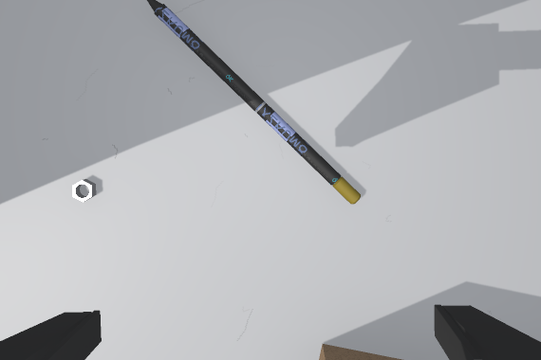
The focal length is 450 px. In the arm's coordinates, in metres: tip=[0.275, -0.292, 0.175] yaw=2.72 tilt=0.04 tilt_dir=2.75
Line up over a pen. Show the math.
Pen: at (253, 100)
Where the gripper would land: (274, 222)
Gap right in the image ~ -0.009 m
Gap up in the image ~ 0.063 m
Image right, in the arm's axes = (cos(yaw), sin(yaw)) = (cos(2.72), sin(2.72)) = (-0.912, 0.409)
Image up, in the arm's axes = (-sin(yaw), cos(yaw)) = (-0.409, -0.912)
Move = gap right * image right + gap up * image up = -0.009 * (-0.912, 0.409) + 0.063 * (-0.409, -0.912) = (-0.018, -0.061) m
New position = tip + move = (0.275, -0.292) + (-0.018, -0.061) = (0.257, -0.353) m
Length of the move = sqrt((-0.018)**2 + (-0.061)**2) = 0.064 m
Lined up before the move (within 0.02 m)? 0.064 >= 0.02, so no
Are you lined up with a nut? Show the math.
Nut: at (78, 193)
Where the gripper would land: (274, 222)
Gap right in the image ~ -0.098 m
Gap up in the image ~ 0.018 m
Image right, in the arm's axes = (cos(yaw), sin(yaw)) = (cos(2.72), sin(2.72)) = (-0.912, 0.409)
Image up, in the arm's axes = (-sin(yaw), cos(yaw)) = (-0.409, -0.912)
Move = gap right * image right + gap up * image up = -0.098 * (-0.912, 0.409) + 0.018 * (-0.409, -0.912) = (0.082, -0.056) m
New position = tip + move = (0.275, -0.292) + (0.082, -0.056) = (0.357, -0.348) m
Length of the move = sqrt(0.082**2 + (-0.056)**2) = 0.099 m
Lined up (within 0.02 m)? 0.099 >= 0.02, so no
